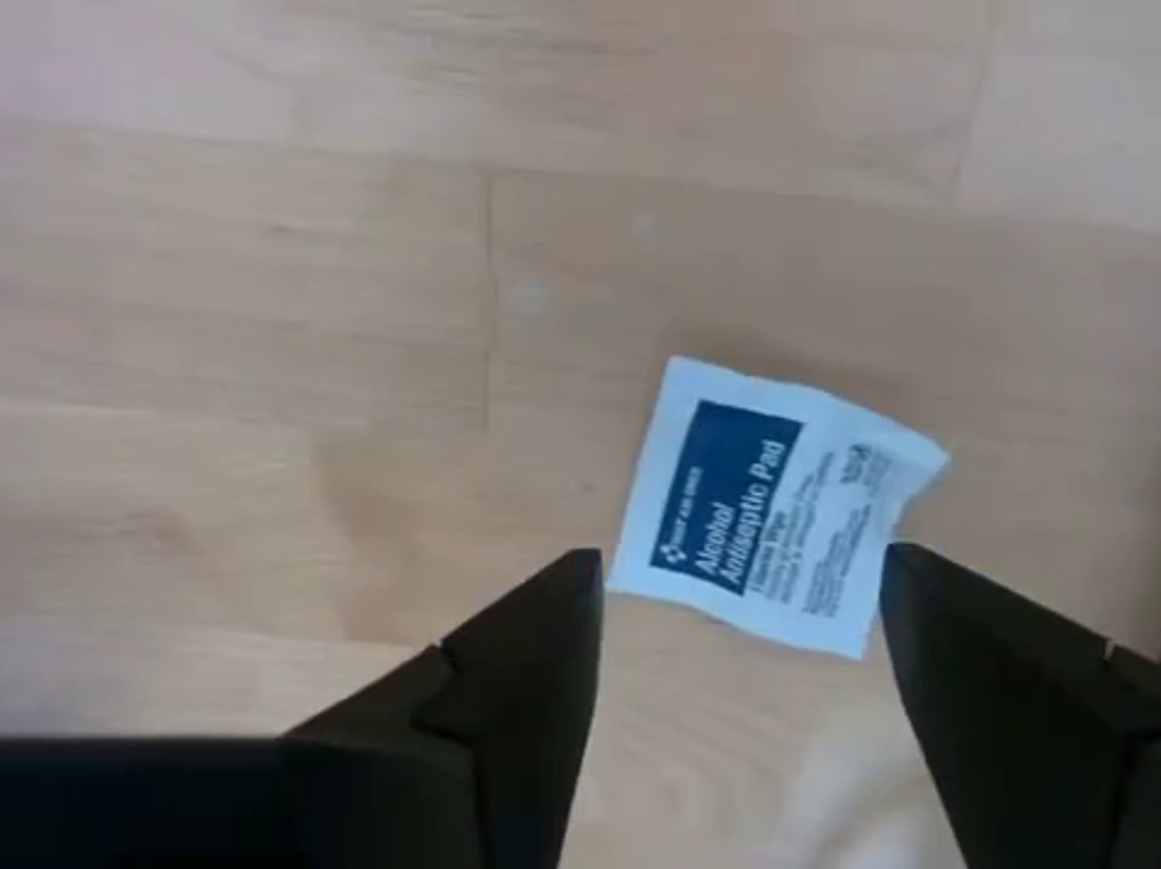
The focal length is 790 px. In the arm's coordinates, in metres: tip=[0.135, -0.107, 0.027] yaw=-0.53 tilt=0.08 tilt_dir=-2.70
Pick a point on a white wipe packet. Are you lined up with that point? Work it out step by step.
White wipe packet: at (783, 474)
Spot straight below the gripper: (730, 462)
Error right in the image ≈ 0.010 m
Error up in the image ≈ -0.003 m
Image right, in the arm's axes = (cos(yaw), sin(yaw)) = (cos(-0.53), sin(-0.53)) = (0.863, -0.506)
Image up, in the arm's axes = (-sin(yaw), cos(yaw)) = (0.506, 0.863)
Move = error right × image right + error up × image up = 0.010 × (0.863, -0.506) + (-0.003) × (0.506, 0.863) = (0.007, -0.008) m
Goal = tip + move = (0.135, -0.107) + (0.007, -0.008) = (0.142, -0.115) m
Length of the move = √(0.007² + (-0.008)²) = 0.011 m
Lined up (within 0.02 m)? 0.011 < 0.02, so yes
